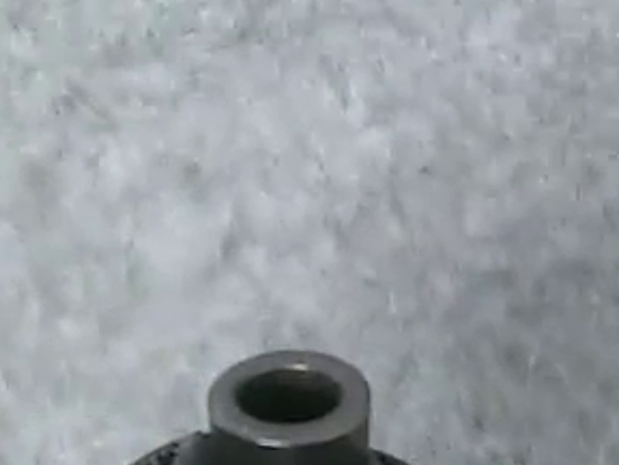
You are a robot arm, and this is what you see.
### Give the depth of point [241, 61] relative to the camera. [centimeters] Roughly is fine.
Around 29 centimetres.

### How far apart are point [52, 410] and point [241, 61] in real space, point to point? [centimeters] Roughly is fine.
Around 11 centimetres.

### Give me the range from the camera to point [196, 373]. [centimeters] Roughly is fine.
Around 25 centimetres.

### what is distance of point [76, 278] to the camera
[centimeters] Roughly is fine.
Around 27 centimetres.

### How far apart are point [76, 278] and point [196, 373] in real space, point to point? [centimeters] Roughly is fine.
Around 5 centimetres.

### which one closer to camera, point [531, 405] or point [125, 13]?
Point [531, 405].

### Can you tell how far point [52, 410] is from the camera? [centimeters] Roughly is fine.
Around 26 centimetres.

